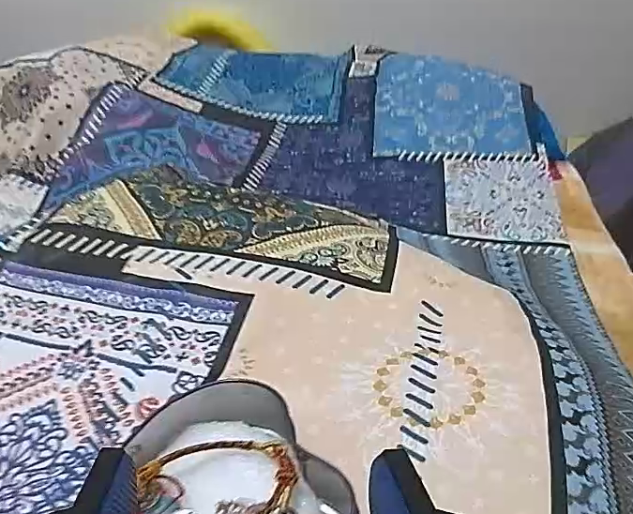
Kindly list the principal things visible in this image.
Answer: Patchwork-patterned cloth, dark gripper jaws, rounded grey and white object, orange-brown cord, yellow curved object, pale wall
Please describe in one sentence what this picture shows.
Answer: A patchwork-patterned cloth in blue, purple, peach and white is spread out before a plain pale wall, with a rounded grey and white object bearing an orange-brown cord between two dark gripper jaws in the foreground.
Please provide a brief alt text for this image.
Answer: Gripper view over a patchwork-patterned cloth
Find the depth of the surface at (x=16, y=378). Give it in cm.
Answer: About 28.5 cm
